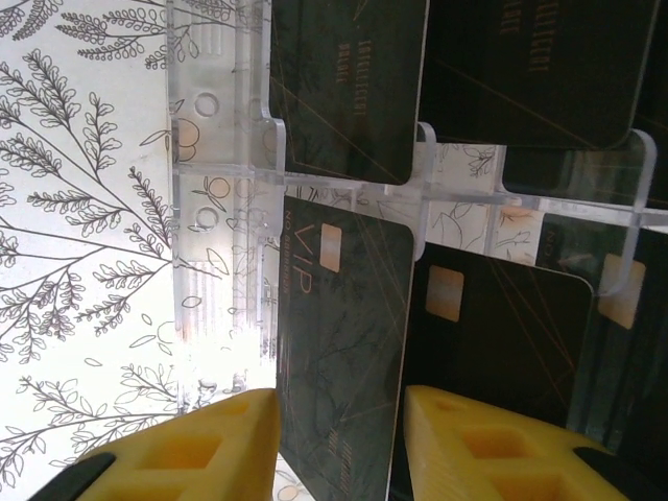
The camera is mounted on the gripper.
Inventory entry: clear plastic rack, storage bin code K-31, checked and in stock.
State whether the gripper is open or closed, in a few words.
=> Open, with its fingers apart
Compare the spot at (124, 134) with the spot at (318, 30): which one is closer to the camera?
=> The spot at (318, 30)
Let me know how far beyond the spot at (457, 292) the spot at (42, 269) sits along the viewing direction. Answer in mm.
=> 47 millimetres
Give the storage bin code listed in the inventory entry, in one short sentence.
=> The storage bin code is K-31.
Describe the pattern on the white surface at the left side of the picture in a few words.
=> Line-drawn leafy branches
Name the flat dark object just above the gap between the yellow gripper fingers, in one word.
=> Card
